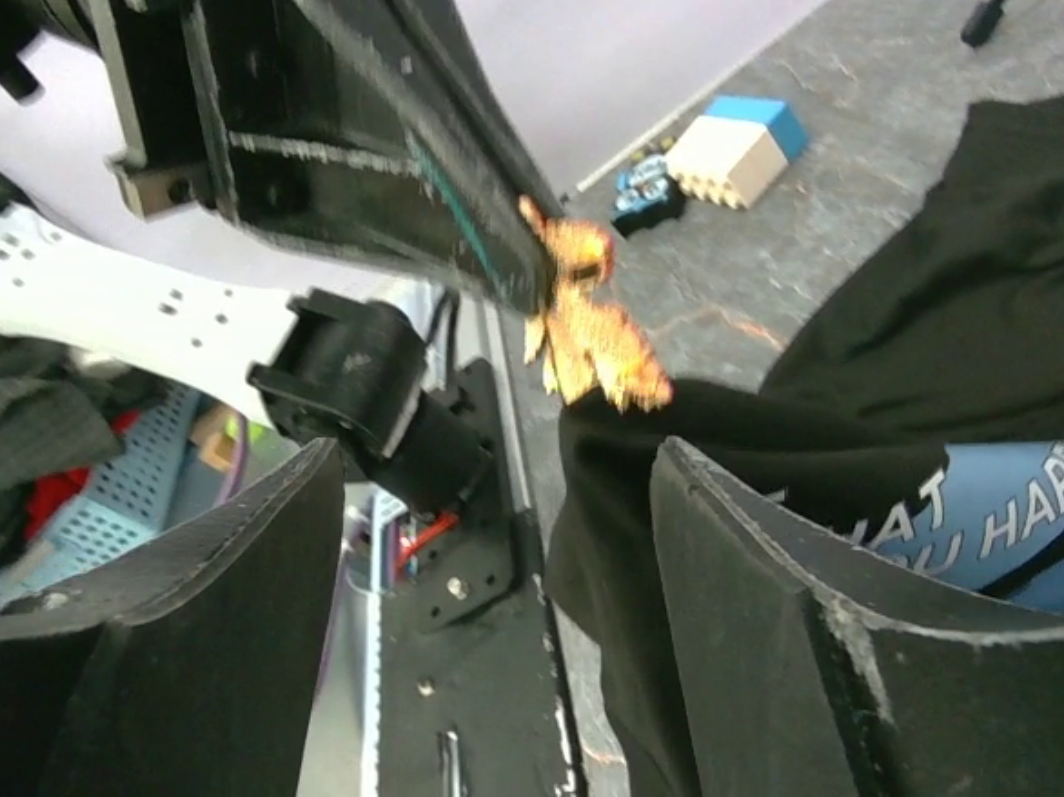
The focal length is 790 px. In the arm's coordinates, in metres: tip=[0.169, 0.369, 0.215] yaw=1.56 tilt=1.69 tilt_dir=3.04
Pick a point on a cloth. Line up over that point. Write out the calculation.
Cloth: pixel (1008, 416)
Where the gripper would land: (868, 774)
Gap right in the picture ≈ 0.094 m
Gap up in the picture ≈ 0.109 m
Picture right, in the arm's axes = (cos(yaw), sin(yaw)) = (cos(1.56), sin(1.56)) = (0.011, 1.000)
Picture up, in the arm's axes = (-sin(yaw), cos(yaw)) = (-1.000, 0.011)
Move = gap right * picture right + gap up * picture up = 0.094 * (0.011, 1.000) + 0.109 * (-1.000, 0.011) = (-0.108, 0.095) m
Goal = tip + move = (0.169, 0.369) + (-0.108, 0.095) = (0.061, 0.464) m
Distance to move = sqrt((-0.108)^2 + 0.095^2) = 0.144 m
Lined up to begin with (within 0.02 m)? 0.144 >= 0.02, so no
